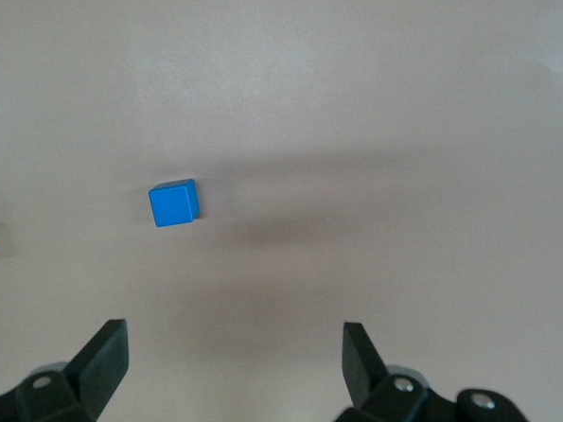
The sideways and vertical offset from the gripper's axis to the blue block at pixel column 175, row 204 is 9.7 cm left and 1.4 cm up.
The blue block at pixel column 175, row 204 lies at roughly 46.7 cm from the camera.
